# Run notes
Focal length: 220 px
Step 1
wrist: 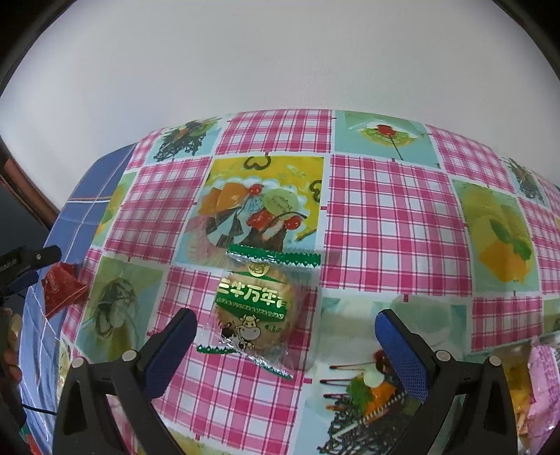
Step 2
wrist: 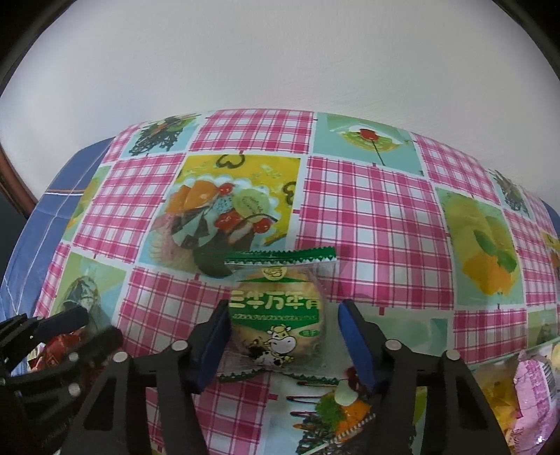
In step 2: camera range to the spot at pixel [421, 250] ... 137 mm.
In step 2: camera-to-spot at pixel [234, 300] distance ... 105 mm.
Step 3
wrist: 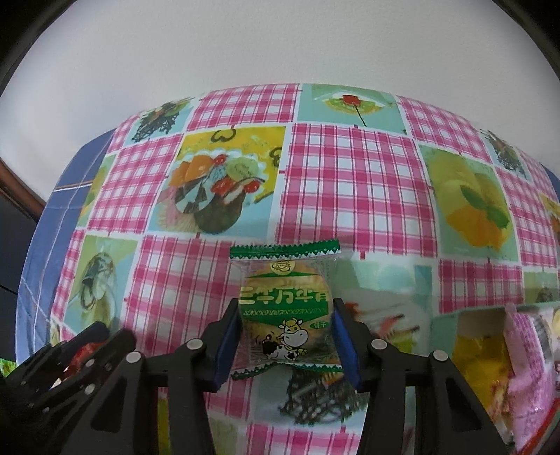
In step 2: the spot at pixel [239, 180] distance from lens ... 173 mm.
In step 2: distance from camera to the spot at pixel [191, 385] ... 61 mm.
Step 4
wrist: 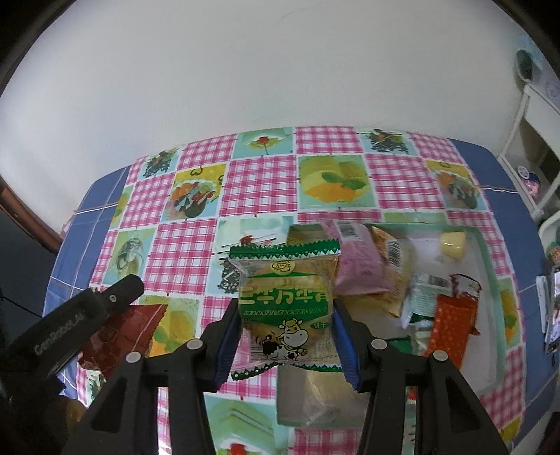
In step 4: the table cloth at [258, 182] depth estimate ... 345 mm.
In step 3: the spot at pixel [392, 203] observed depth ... 149 mm.
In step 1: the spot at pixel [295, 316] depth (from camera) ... 121 mm.
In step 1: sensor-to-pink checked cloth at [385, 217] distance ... 154 mm.
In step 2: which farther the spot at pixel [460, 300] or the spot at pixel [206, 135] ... The spot at pixel [206, 135].
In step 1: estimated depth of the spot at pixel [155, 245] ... 179 mm.
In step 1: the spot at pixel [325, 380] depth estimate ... 113 mm.
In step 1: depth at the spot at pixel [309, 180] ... 179 mm.
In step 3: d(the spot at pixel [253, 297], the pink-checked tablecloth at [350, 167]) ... 127 mm.
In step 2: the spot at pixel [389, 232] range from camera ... 145 mm.
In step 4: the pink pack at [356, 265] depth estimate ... 183 mm.
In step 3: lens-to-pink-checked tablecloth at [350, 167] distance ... 163 mm.
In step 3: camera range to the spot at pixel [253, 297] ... 108 mm.
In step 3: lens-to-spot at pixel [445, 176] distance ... 151 mm.
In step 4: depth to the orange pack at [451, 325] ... 169 mm.
